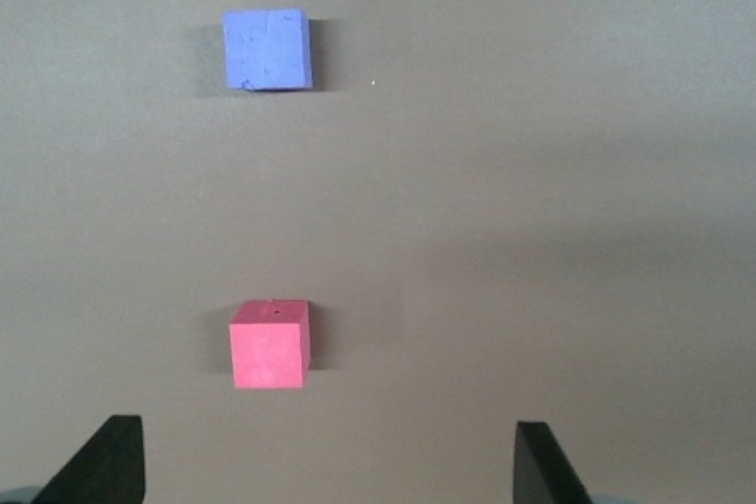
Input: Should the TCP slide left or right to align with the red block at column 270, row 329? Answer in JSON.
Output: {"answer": "left"}
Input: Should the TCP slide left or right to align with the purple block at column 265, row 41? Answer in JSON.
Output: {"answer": "left"}
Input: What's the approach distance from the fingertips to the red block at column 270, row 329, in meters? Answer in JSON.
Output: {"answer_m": 0.360}
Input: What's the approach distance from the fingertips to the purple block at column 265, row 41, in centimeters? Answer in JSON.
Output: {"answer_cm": 33.6}
